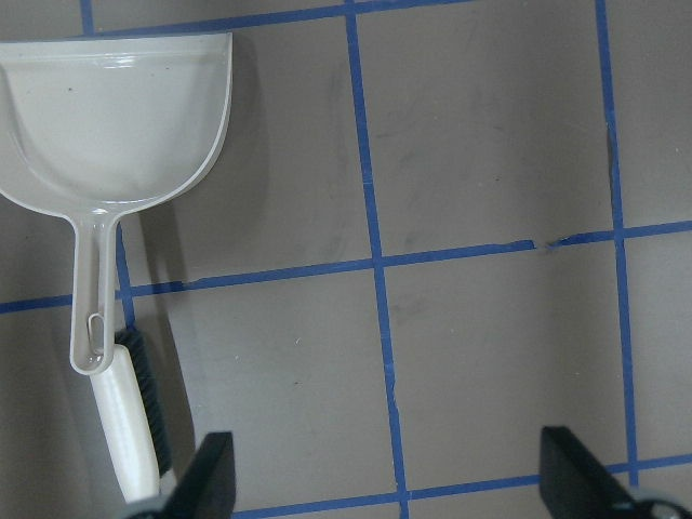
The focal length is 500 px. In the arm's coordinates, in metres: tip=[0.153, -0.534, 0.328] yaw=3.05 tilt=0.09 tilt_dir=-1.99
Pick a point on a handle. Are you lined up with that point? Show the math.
Handle: at (94, 233)
Going straight down, the gripper lands at: (354, 314)
Offset right in the image ≈ -0.213 m
Offset up in the image ≈ 0.083 m
Image right, in the arm's axes = (cos(yaw), sin(yaw)) = (cos(3.05), sin(3.05)) = (-0.996, 0.091)
Image up, in the arm's axes = (-sin(yaw), cos(yaw)) = (-0.091, -0.996)
Move = offset right × image right + offset up × image up = -0.213 × (-0.996, 0.091) + 0.083 × (-0.091, -0.996) = (0.205, -0.102) m
New position = tip + move = (0.153, -0.534) + (0.205, -0.102) = (0.358, -0.636) m
Length of the move = √(0.205² + (-0.102)²) = 0.229 m
Lined up (within 0.02 m)? 0.229 ≥ 0.02, so no
